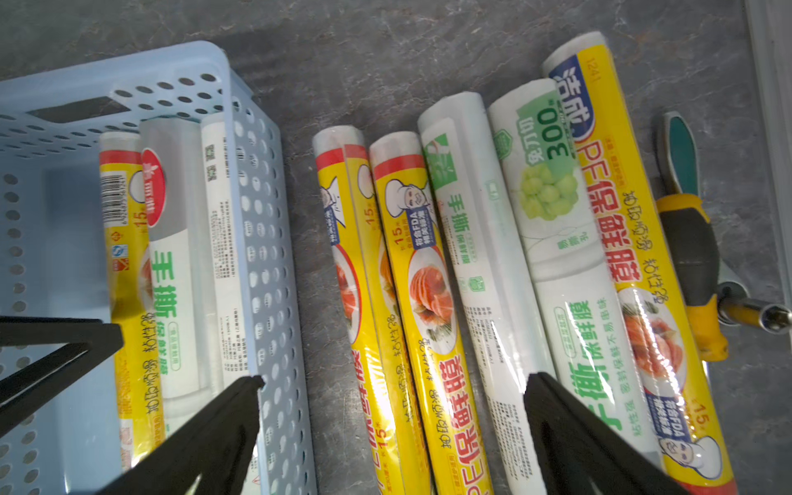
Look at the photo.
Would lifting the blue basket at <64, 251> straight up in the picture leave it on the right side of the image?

No.

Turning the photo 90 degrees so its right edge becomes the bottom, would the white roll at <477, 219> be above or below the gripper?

Below.

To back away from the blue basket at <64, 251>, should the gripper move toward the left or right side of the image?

Right.

